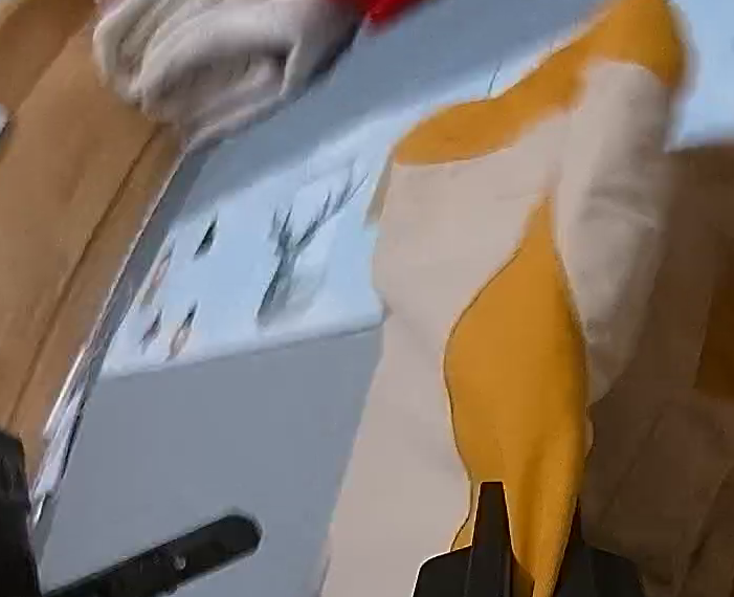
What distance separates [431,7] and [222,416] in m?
0.631

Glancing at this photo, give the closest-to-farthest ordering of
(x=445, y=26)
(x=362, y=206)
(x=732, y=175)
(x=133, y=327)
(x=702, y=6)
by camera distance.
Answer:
(x=732, y=175), (x=702, y=6), (x=362, y=206), (x=445, y=26), (x=133, y=327)

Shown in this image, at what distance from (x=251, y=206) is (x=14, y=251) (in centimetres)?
63.0

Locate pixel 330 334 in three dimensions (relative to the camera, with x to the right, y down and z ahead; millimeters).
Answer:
(-32, 31, 556)

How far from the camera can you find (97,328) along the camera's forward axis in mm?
1247

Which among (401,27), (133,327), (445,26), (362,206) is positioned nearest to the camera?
(362,206)

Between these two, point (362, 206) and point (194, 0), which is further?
point (194, 0)

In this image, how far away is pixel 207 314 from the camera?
31.94 inches

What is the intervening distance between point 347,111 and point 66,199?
0.748 metres

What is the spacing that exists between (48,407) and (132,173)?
0.532m

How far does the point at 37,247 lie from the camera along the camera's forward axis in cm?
121.3

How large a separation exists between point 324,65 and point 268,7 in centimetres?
14.0

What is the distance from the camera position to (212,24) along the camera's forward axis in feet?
3.403

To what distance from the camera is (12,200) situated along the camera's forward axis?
3.872 feet

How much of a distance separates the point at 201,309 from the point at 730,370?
0.719 metres

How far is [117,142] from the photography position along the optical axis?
1349mm

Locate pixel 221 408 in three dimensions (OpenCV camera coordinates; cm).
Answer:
(-15.1, 10.9, 64.3)

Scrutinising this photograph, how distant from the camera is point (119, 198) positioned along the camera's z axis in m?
1.348

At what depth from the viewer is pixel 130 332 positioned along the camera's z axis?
1043 millimetres

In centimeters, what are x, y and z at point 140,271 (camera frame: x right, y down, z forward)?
(-44.0, -5.4, 119.1)

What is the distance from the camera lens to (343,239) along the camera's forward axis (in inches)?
25.26

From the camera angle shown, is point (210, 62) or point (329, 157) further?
point (210, 62)

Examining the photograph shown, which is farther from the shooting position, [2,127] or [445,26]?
[2,127]
